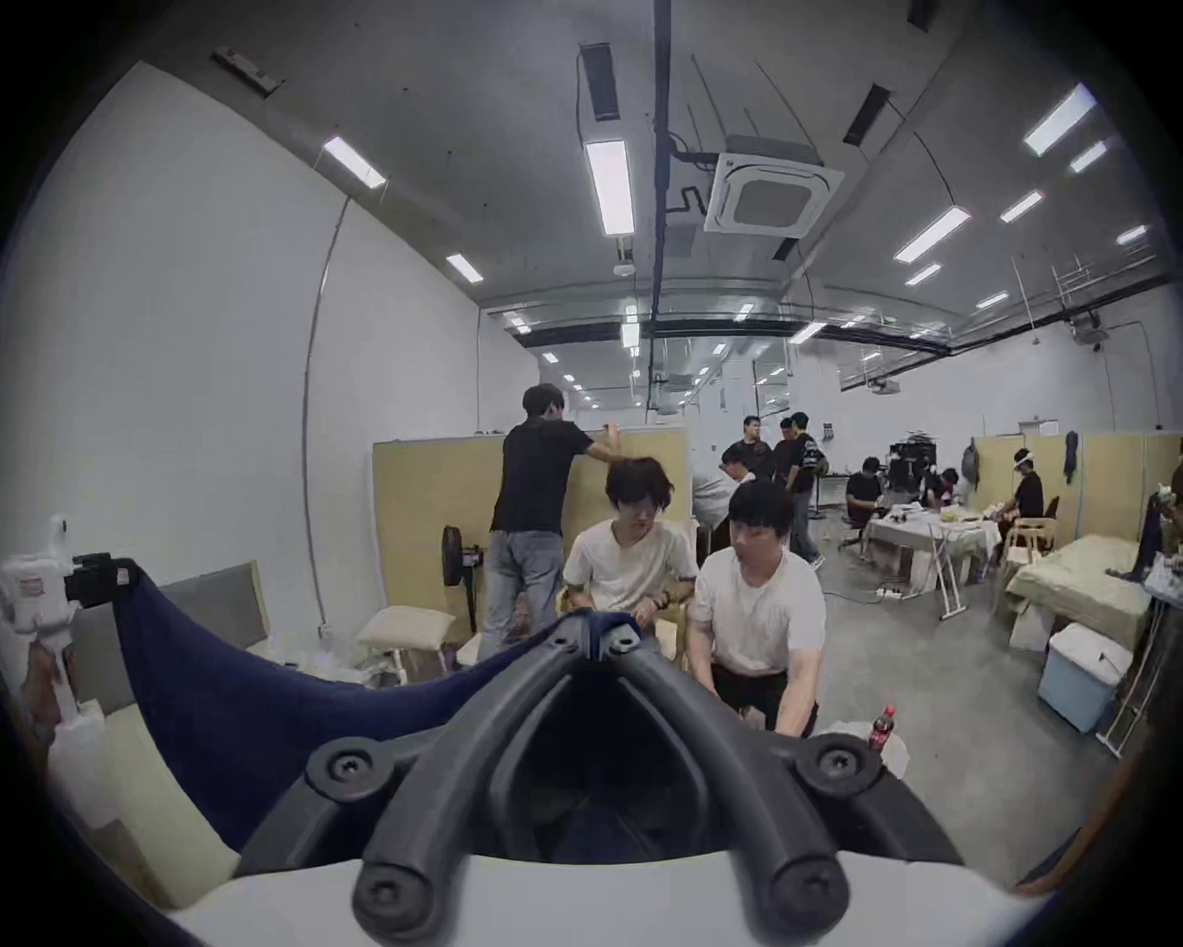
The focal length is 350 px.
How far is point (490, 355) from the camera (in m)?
4.159
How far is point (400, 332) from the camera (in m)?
2.359
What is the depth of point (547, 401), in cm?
179.4
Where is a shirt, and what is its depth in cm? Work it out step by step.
Pixel: (540, 449)
Opposite edges: (534, 530), (551, 420)
Size in pixels = √((551 − 534)² + (530 − 420)²) = 111 px
Real size ≈ 52.5 cm
Distance from the camera = focal length × real size ÷ size in pixels = 350 × 52.5 ÷ 111 = 165.5 cm
